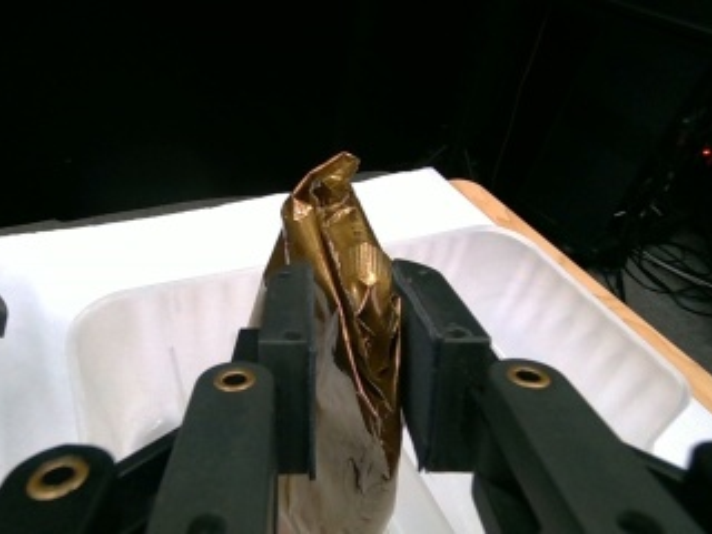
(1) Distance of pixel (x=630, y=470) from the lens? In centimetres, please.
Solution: The camera is 5.5 centimetres from pixel (x=630, y=470).
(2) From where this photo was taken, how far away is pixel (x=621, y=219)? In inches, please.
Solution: Approximately 61.5 inches.
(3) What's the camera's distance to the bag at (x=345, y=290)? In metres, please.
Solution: 0.092 metres from the camera.
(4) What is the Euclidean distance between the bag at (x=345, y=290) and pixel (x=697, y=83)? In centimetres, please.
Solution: It's about 144.0 centimetres.
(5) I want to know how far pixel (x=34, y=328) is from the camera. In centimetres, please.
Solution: 28.0 centimetres.
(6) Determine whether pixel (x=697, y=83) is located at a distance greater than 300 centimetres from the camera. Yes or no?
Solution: no
